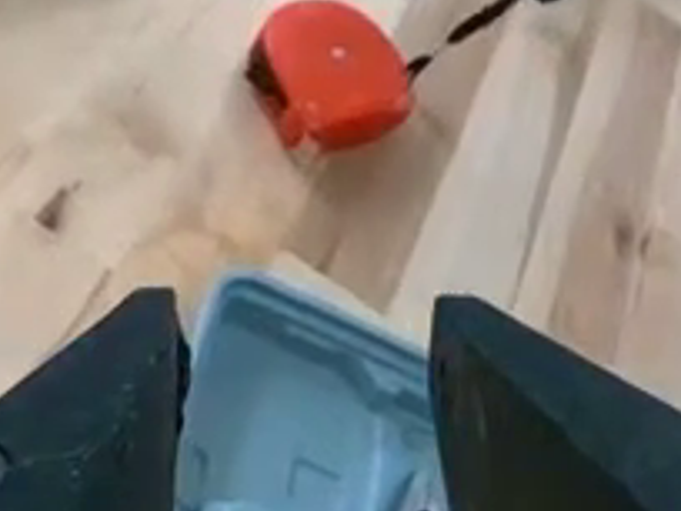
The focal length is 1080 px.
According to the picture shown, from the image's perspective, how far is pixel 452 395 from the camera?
10.0cm

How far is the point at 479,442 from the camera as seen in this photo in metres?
0.094

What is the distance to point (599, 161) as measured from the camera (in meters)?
0.484

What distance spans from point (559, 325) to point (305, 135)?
0.390ft

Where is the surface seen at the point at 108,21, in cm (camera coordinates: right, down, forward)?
(-8.7, -8.7, 39.2)

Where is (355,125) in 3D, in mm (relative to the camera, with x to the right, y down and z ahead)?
(5, -48, 399)

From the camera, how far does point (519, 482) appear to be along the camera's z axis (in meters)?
0.086

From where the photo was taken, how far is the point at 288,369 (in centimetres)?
34.7

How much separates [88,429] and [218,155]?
1.038 ft

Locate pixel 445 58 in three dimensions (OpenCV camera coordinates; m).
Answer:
(0.044, -0.085, 0.471)

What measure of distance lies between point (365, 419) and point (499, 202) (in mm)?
129

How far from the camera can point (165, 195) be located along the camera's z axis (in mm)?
367

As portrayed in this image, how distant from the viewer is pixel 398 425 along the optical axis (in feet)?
1.161

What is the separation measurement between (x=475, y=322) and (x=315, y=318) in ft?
0.841

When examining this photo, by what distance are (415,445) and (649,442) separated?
0.278m

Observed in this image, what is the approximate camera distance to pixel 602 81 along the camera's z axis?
20.23 inches

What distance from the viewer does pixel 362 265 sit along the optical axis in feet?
1.289

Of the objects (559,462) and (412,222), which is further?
(412,222)

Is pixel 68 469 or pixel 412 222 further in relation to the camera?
pixel 412 222

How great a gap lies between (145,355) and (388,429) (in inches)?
10.59
